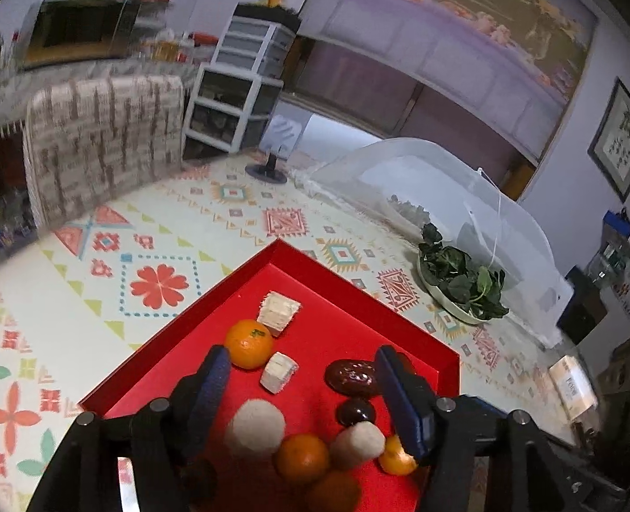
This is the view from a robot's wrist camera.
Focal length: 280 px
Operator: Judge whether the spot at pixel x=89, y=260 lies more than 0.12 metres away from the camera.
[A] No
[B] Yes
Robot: [B] Yes
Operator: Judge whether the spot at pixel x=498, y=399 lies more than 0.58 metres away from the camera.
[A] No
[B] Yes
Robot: [A] No
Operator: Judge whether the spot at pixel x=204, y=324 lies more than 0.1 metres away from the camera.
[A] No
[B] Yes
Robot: [B] Yes
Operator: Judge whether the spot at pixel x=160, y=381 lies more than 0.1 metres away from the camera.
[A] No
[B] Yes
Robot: [B] Yes
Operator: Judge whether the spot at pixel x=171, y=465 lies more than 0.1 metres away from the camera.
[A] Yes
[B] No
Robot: [B] No
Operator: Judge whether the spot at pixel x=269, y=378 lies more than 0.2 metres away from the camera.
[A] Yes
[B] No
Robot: [B] No
